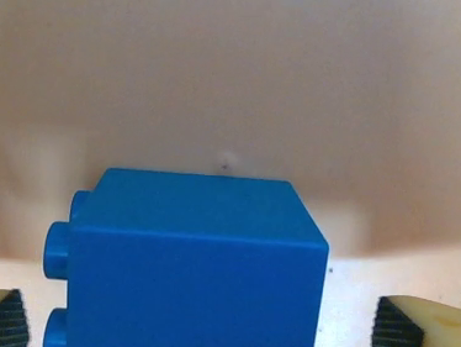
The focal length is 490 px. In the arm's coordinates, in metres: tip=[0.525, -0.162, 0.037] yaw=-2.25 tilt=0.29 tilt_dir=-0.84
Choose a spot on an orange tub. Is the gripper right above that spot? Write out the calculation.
Orange tub: at (205, 25)
Going straight down, the gripper lands at: (200, 317)
Offset right in the picture ≈ 0.001 m
Offset up in the picture ≈ 0.056 m
Picture right, in the arm's axes = (cos(yaw), sin(yaw)) = (cos(-2.25), sin(-2.25)) = (-0.628, -0.778)
Picture up, in the arm's axes = (-sin(yaw), cos(yaw)) = (0.778, -0.628)
Move = offset right · picture right + offset up · picture up = 0.001 · (-0.628, -0.778) + 0.056 · (0.778, -0.628) = (0.043, -0.036) m
New position = tip + move = (0.525, -0.162) + (0.043, -0.036) = (0.568, -0.198) m
Distance to move = √(0.043² + (-0.036)²) = 0.056 m
Lined up (within 0.02 m)? 0.056 ≥ 0.02, so no
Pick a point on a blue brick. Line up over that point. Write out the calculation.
Blue brick: at (194, 298)
Going straight down, the gripper lands at: (200, 317)
Offset right in the picture ≈ -0.002 m
Offset up in the picture ≈ 0.015 m
Picture right, in the arm's axes = (cos(yaw), sin(yaw)) = (cos(-2.25), sin(-2.25)) = (-0.628, -0.778)
Picture up, in the arm's axes = (-sin(yaw), cos(yaw)) = (0.778, -0.628)
Move = offset right · picture right + offset up · picture up = -0.002 · (-0.628, -0.778) + 0.015 · (0.778, -0.628) = (0.013, -0.008) m
New position = tip + move = (0.525, -0.162) + (0.013, -0.008) = (0.538, -0.170) m
Distance to move = √(0.013² + (-0.008)²) = 0.015 m
Lined up to begin with (within 0.02 m)? 0.015 < 0.02, so yes
